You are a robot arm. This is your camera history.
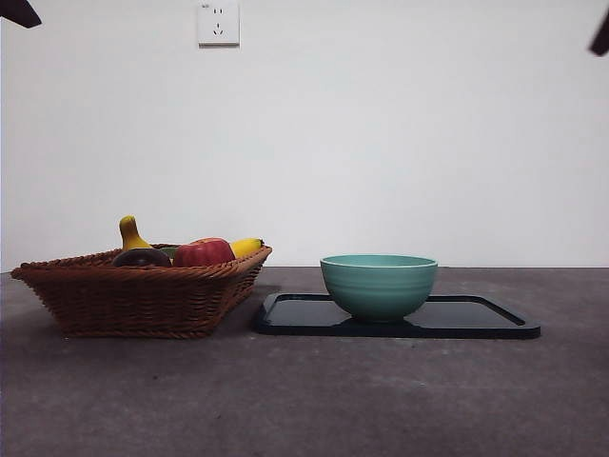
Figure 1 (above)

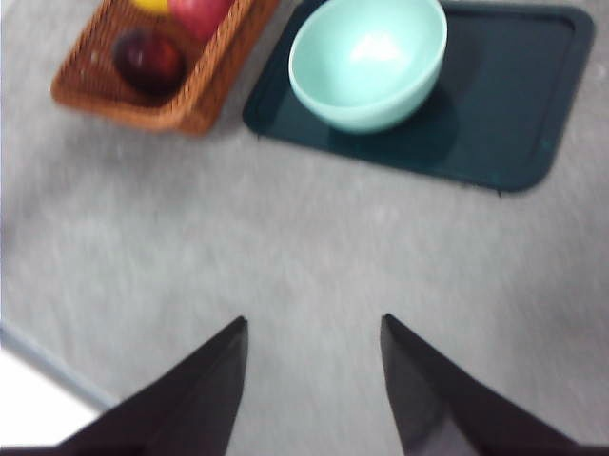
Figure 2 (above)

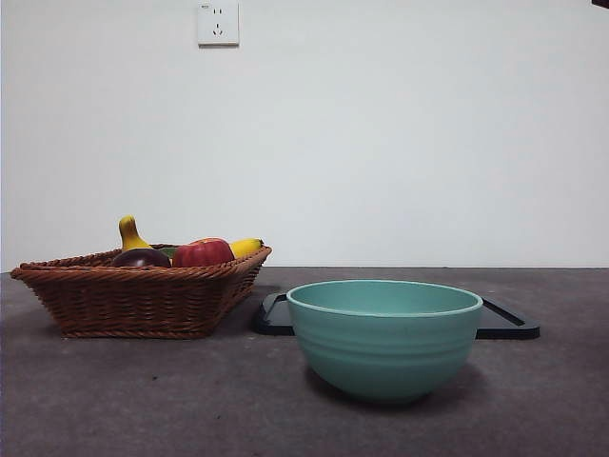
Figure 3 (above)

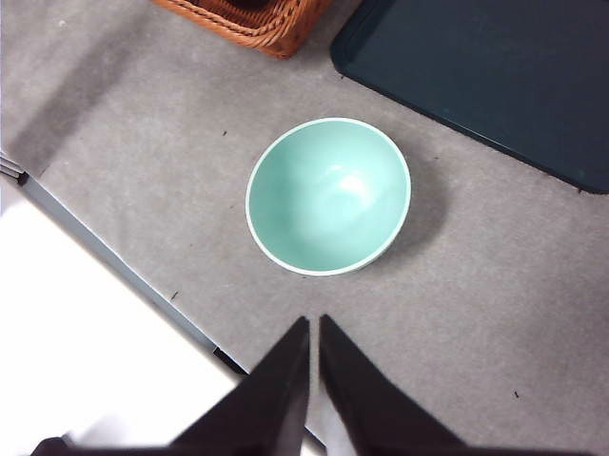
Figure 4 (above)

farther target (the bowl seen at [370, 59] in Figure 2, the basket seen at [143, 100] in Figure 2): The basket
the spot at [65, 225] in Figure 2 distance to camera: 0.450 m
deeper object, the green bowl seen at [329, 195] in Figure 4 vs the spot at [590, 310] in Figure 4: The green bowl seen at [329, 195] in Figure 4
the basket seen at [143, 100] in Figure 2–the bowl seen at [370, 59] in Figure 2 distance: 0.255 m
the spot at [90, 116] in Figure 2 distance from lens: 0.506 m
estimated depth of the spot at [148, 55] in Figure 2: 0.420 m
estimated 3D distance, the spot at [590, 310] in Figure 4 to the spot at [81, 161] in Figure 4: 0.474 m
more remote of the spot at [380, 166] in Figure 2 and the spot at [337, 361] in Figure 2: The spot at [380, 166] in Figure 2
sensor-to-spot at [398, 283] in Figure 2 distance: 0.308 m
